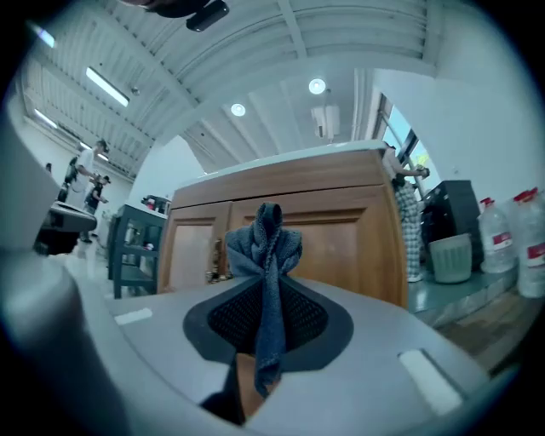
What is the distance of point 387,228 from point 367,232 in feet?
0.10

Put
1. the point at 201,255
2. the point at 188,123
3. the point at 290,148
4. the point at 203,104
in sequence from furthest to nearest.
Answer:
the point at 290,148 > the point at 188,123 > the point at 203,104 > the point at 201,255

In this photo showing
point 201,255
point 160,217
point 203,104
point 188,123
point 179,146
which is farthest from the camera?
point 179,146

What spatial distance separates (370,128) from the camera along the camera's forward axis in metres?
3.45

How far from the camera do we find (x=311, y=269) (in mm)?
174

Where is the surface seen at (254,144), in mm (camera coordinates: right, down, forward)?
(-1073, -3919, 6696)

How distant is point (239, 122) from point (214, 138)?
1.70 metres

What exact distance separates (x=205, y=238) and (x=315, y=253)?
236 millimetres

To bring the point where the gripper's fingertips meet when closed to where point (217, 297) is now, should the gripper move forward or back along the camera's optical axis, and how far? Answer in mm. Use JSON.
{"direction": "back", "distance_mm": 38}

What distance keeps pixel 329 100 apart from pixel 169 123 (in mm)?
5251

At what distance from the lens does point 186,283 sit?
262 mm

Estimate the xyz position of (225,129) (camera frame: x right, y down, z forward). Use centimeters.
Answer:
(-243.4, -426.3, 562.9)

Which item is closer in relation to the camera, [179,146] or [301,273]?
[301,273]

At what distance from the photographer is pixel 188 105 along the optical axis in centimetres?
156.8

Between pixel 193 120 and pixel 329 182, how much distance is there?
2.83 m

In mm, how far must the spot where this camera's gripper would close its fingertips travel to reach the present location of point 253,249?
25

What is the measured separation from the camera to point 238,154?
7.48 metres

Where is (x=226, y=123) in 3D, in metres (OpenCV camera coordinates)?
(-2.215, -4.349, 5.216)

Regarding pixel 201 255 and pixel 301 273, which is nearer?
pixel 301 273

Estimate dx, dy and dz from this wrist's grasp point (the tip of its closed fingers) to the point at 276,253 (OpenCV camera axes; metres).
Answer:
(0.010, -0.018, 0.003)

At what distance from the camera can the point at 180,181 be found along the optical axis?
3417mm

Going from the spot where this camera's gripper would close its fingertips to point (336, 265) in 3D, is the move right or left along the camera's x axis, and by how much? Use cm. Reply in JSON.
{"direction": "right", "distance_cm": 9.6}

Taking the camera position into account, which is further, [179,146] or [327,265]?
[179,146]

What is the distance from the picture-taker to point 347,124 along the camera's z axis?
4230mm

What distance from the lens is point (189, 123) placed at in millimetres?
1904

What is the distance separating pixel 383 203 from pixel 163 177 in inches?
165.67

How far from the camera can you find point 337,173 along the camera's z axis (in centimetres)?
19.3
